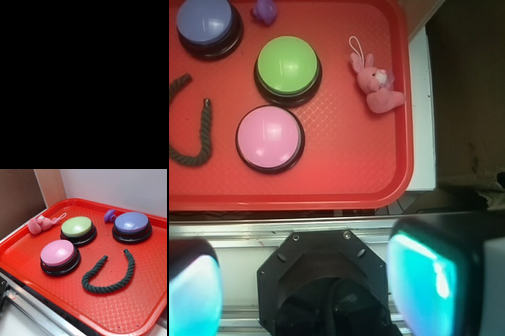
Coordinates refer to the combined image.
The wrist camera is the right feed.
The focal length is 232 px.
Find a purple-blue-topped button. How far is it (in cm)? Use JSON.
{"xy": [207, 23], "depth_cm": 26.5}
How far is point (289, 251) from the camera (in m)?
0.26
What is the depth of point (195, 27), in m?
0.26
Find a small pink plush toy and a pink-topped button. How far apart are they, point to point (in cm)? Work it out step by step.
Small pink plush toy: at (376, 85), depth ≈ 27.6 cm
Pink-topped button: at (268, 135), depth ≈ 26.7 cm
Gap in the image plane ≈ 14.3 cm
Depth gap = 27.6 - 26.7 = 0.9 cm
Distance = sqrt(gap in the image plane^2 + depth gap^2) = sqrt(14.3^2 + 0.9^2) = 14.3 cm
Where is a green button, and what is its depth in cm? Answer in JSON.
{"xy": [289, 64], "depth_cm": 26.7}
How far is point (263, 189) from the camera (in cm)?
29.1
